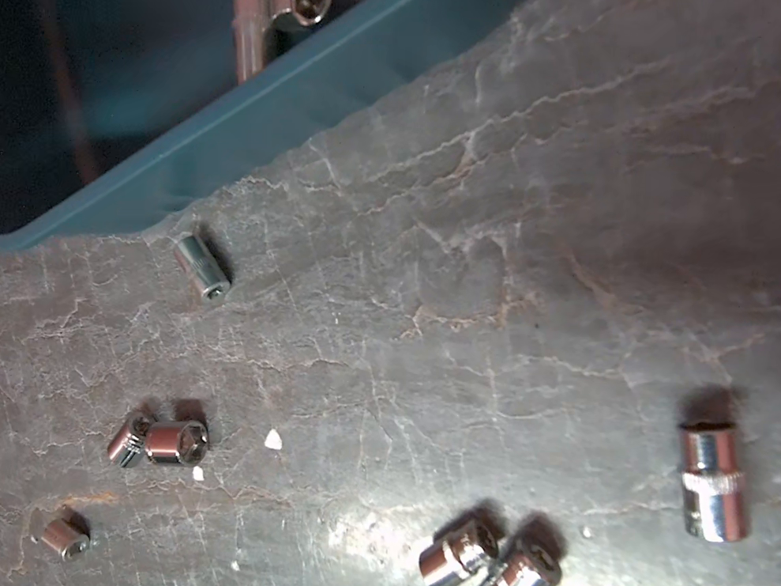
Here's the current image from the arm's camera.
Along its longest axis, the long chrome cylindrical socket seen at (712,477) measures 31 mm.
Along the camera's viewing axis, the long chrome cylindrical socket seen at (712,477) is 147 mm out.
